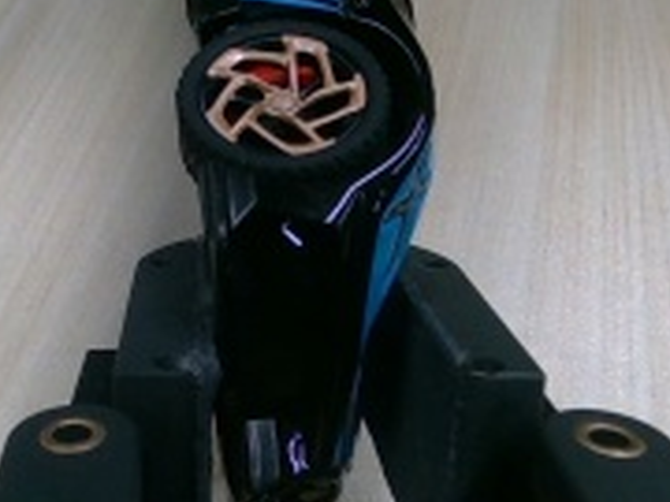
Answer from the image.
Q: please estimate depth for the spot at (660, 440)
I need it in centimeters.
A: 7.5
Q: Quick one: depth of the spot at (593, 399)? I need it in centimeters.
A: 13.9
Q: Can you see whether the spot at (195, 362) or the spot at (16, 303) is farther from the camera?
A: spot at (16, 303)
Q: Which is farther away in this picture, the spot at (455, 87) or the spot at (135, 217)?
A: spot at (455, 87)
Q: The spot at (135, 217) is how far from the spot at (16, 303)? I need it in centimeters.
A: 2.8
Q: What's the 3D distance the spot at (214, 329) to the spot at (593, 399)? I need it in centimeters.
A: 8.2
Q: I'm checking: the spot at (214, 329) further than 16 cm from the camera?
A: No
Q: Please give distance of the spot at (455, 87) from the spot at (660, 440). I need it in centimeters.
A: 11.5
